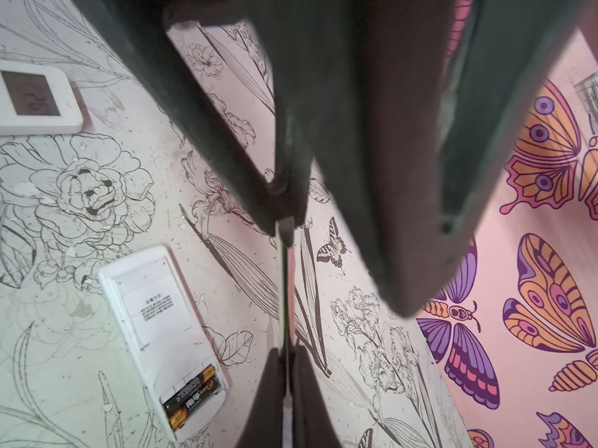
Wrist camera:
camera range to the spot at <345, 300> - 40.7 cm
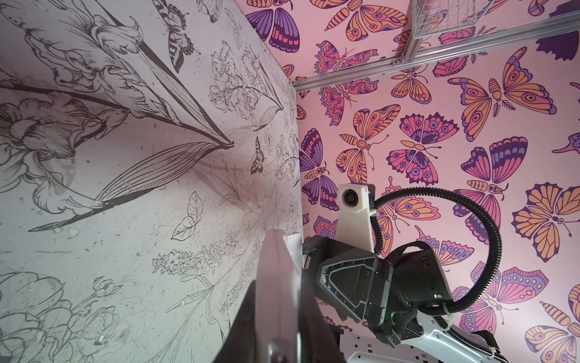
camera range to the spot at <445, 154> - 67.7 cm
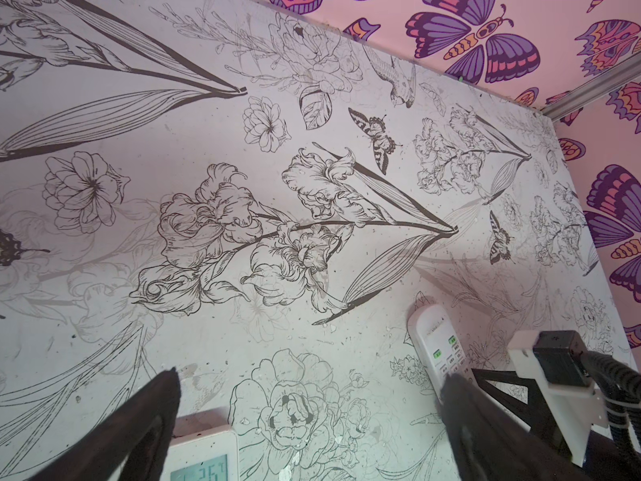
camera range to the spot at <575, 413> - 23.5 cm
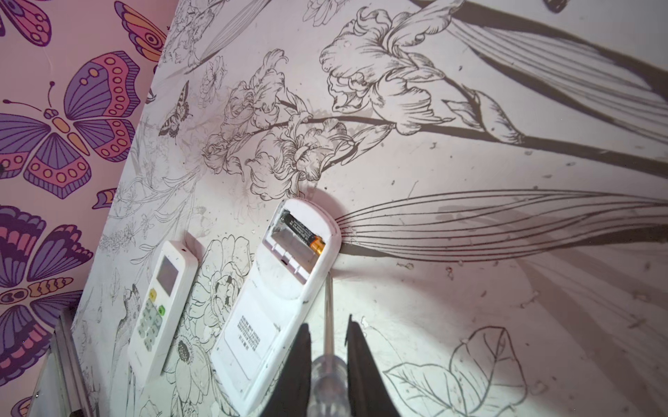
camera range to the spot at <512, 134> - 12.0 cm
